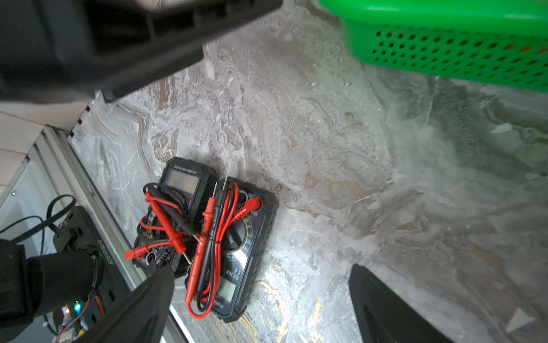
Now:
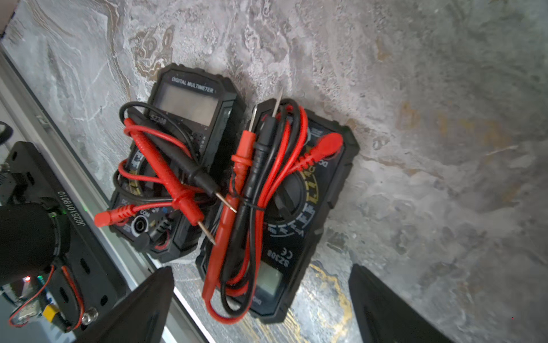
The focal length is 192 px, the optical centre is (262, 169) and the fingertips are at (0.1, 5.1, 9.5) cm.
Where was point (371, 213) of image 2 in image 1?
[295, 243]
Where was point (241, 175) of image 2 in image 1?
[207, 223]
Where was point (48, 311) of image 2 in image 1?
[81, 333]
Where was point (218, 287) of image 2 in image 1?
[195, 295]
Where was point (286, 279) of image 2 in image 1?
[237, 289]
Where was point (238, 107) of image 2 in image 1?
[211, 181]
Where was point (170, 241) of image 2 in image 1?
[168, 267]
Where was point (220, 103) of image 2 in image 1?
[200, 180]
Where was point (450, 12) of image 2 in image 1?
[326, 121]
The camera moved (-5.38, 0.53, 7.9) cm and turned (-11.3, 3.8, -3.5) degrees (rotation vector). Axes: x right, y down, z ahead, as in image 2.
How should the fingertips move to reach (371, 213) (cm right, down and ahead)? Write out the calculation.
Same point in image 1: (295, 243)
Lens distortion: small
With the camera's turn undone = (295, 243) rotated by (11.3, -3.8, 3.5) degrees = (277, 203)
Parallax in x = 277 - 371 = -94 px
Pixels from centre = 277 - 262 = 15 px
Depth = (focal length * move right - pixels from centre * move ahead) / parallax = (192 * (-5.38) - 15 * 7.9) / (-94) = (-1032.96 - 118.5) / (-94) = -1151.46 / (-94) = 12.2 cm
Right of the camera ≈ 6.9 cm
Down from the camera ≈ 2.6 cm
Offset = (right, down, depth) - fingertips = (6.9, 2.6, 12.2) - (0.1, 5.1, 9.5) = (6.8, -2.5, 2.7) cm
If I closed now, would that point be between the fingertips? no
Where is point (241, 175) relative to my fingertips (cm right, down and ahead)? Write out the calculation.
Same point in image 1: (207, 223)
Lens distortion: small
With the camera's turn undone = (207, 223) rotated by (11.3, -3.8, 3.5) degrees = (193, 181)
Parallax in x = 193 - 241 = -48 px
Pixels from centre = 193 - 262 = -69 px
Depth = (focal length * move right - pixels from centre * move ahead) / parallax = (192 * (-5.38) - (-69) * 7.9) / (-48) = (-1032.96 - (-545.1)) / (-48) = -487.86 / (-48) = 10.2 cm
Right of the camera = (x - centre x) * depth / focal length = (241 - 262) * 10.2 / 192 = -1.1 cm
Down from the camera = (y - centre y) * depth / focal length = (175 - 169) * 10.2 / 192 = 0.3 cm
Offset = (right, down, depth) - fingertips = (-1.1, 0.3, 10.2) - (0.1, 5.1, 9.5) = (-1.2, -4.8, 0.7) cm
If I closed now, would that point be between the fingertips? no
